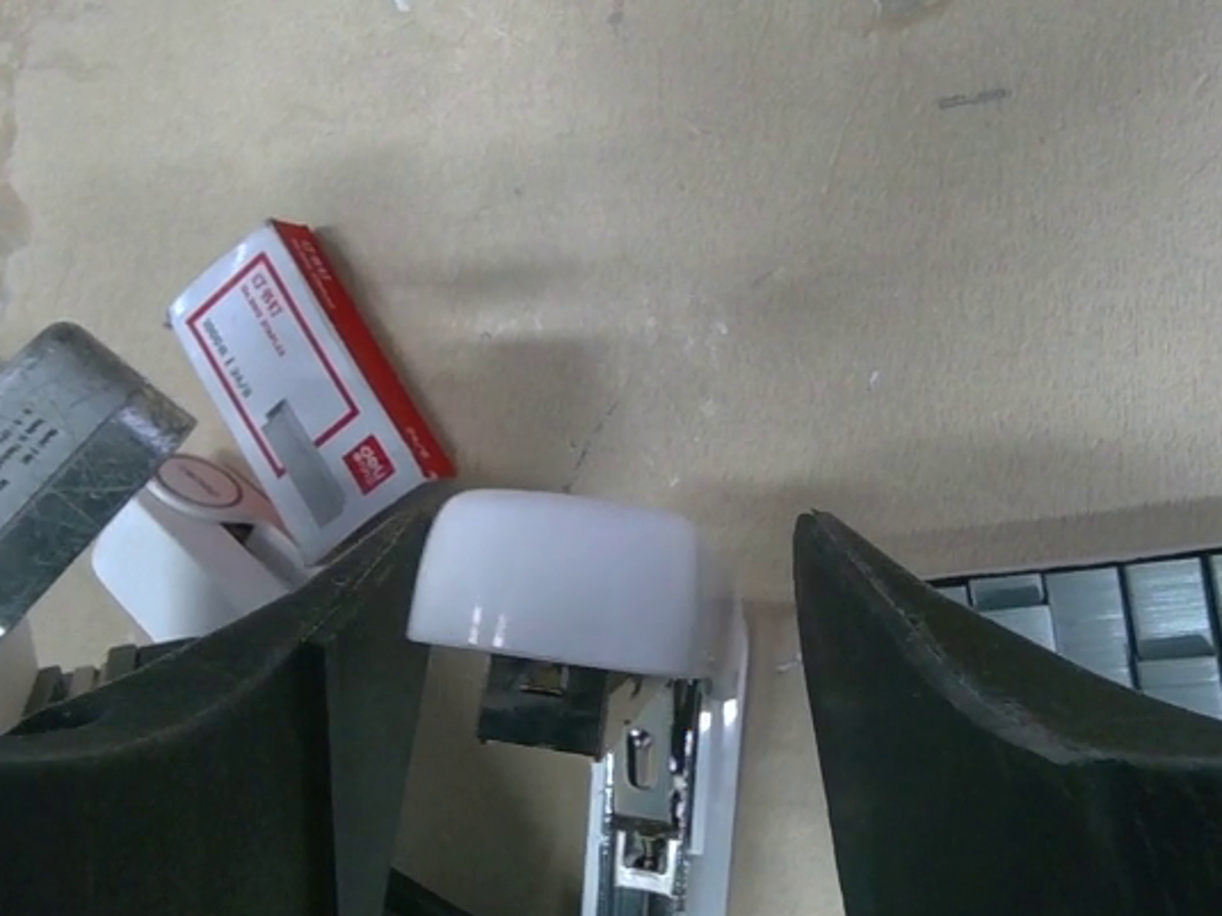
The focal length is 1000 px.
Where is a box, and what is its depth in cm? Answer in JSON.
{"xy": [339, 444], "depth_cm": 21.3}
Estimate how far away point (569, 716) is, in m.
0.13
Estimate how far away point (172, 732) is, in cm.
6.8
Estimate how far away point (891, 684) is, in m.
0.10
